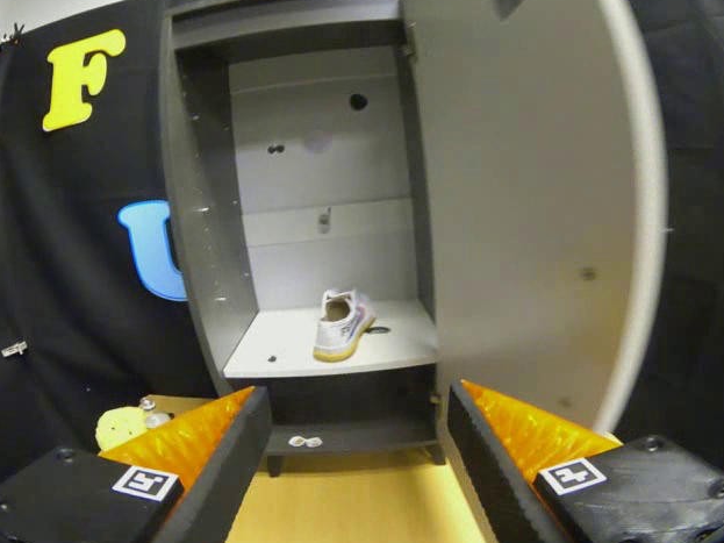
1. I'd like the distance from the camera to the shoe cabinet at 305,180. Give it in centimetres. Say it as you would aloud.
Seventy-three centimetres
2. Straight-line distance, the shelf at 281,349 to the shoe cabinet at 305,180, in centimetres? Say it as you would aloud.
Thirty-seven centimetres
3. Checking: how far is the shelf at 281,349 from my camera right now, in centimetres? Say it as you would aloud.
Sixty centimetres
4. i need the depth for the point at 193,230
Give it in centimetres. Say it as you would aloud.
Forty-nine centimetres
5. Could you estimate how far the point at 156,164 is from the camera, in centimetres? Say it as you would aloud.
Seventy-six centimetres
